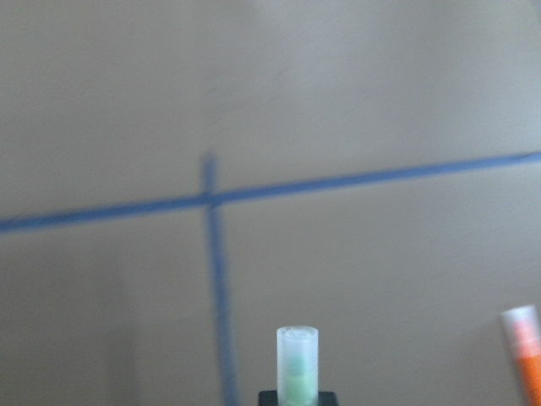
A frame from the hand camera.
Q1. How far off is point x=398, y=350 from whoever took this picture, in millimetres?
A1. 285 mm

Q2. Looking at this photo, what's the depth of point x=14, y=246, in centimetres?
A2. 26.4 cm

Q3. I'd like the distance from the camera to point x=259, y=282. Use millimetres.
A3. 282 mm

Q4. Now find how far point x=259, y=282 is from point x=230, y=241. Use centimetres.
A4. 3.6 cm

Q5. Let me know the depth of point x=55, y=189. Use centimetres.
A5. 27.8 cm

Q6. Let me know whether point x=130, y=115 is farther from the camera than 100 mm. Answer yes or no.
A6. yes

